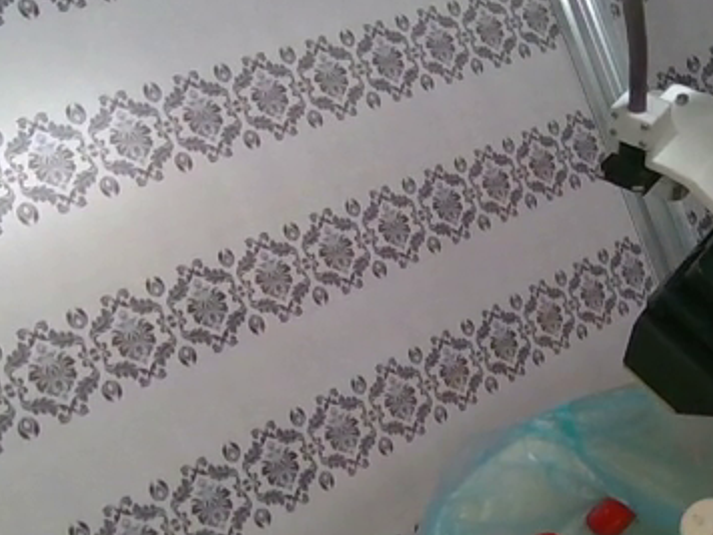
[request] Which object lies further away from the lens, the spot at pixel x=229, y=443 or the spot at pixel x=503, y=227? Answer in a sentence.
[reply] That would be the spot at pixel x=503, y=227.
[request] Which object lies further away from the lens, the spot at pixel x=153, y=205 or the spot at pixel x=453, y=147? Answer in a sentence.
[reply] That would be the spot at pixel x=453, y=147.
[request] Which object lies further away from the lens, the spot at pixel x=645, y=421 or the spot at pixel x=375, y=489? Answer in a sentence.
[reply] That would be the spot at pixel x=375, y=489.
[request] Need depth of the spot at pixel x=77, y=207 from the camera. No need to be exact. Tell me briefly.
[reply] About 57 cm.
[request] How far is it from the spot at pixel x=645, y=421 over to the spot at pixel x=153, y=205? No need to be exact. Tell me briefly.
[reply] Roughly 38 cm.
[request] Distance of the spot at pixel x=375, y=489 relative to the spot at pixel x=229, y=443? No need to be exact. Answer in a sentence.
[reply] I get 13 cm.
